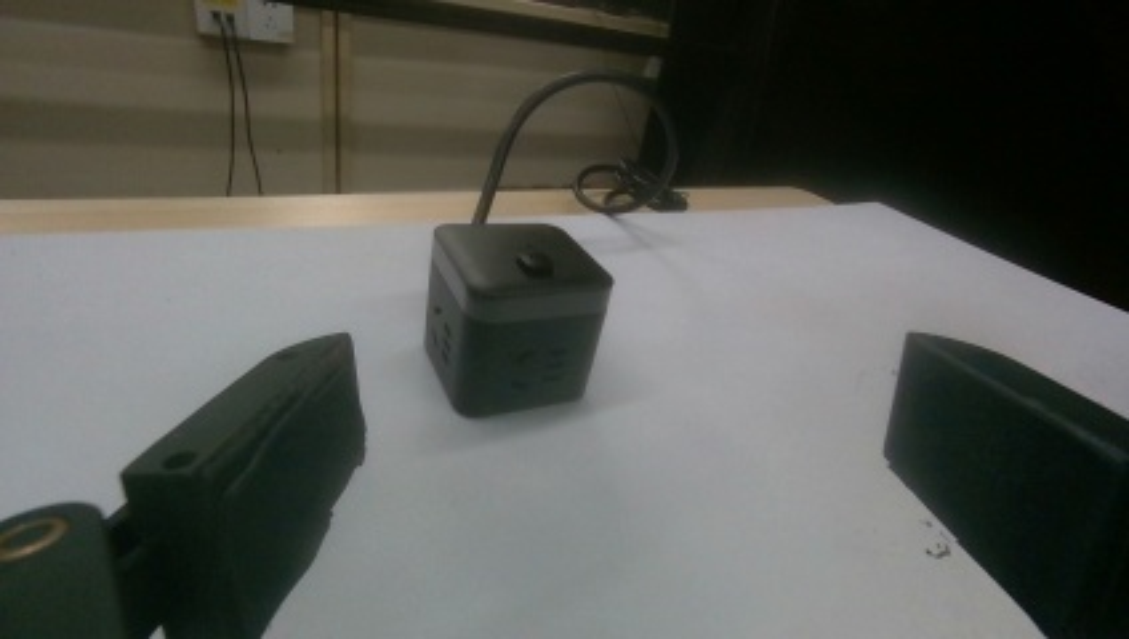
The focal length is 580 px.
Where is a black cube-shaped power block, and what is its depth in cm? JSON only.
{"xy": [520, 288], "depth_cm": 20.6}
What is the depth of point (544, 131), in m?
1.620
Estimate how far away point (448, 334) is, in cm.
22.7
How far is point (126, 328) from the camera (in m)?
0.234
